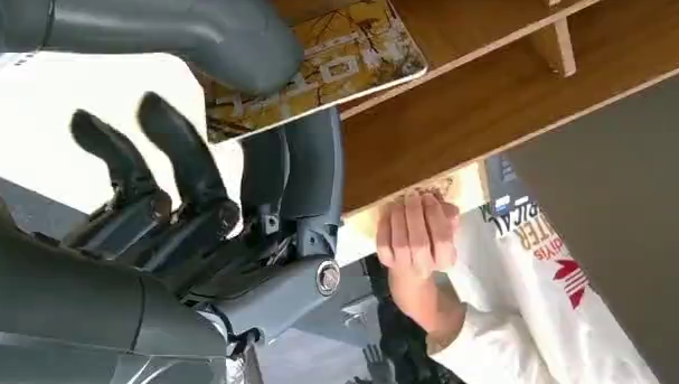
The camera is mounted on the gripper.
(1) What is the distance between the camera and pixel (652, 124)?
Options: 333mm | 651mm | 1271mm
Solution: 333mm
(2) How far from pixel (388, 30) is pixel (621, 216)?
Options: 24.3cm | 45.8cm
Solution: 24.3cm
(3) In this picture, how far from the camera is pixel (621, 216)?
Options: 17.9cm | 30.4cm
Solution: 30.4cm
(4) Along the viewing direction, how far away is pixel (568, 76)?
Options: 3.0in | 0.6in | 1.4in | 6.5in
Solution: 6.5in
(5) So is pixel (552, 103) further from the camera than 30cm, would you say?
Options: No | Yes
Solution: No
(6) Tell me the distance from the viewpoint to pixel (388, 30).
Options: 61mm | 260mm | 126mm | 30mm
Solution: 126mm
